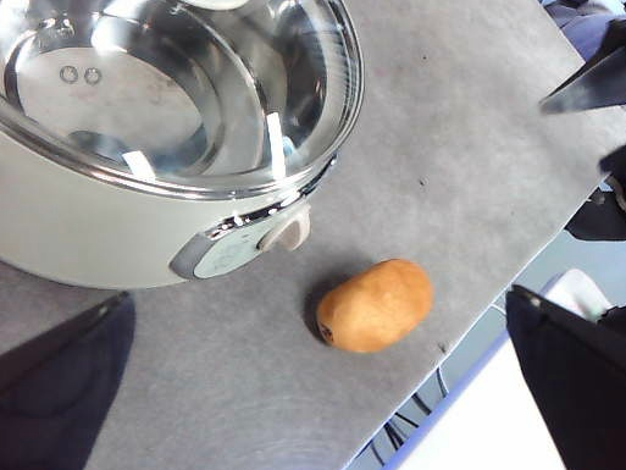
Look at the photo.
1. Tell me the end-effector-frame translation to the potato.
right by 0.035 meters, then down by 0.143 meters, then forward by 0.225 meters
2. fingertips to the lid, forward component along the gripper's axis only?
~0.300 meters
3. For the gripper to line up with the lid, what vertical move in the gripper's own frame is needed?
up by 0.031 meters
4. How much left-right adjustment before the fingers are lined up with the lid?
left by 0.114 meters
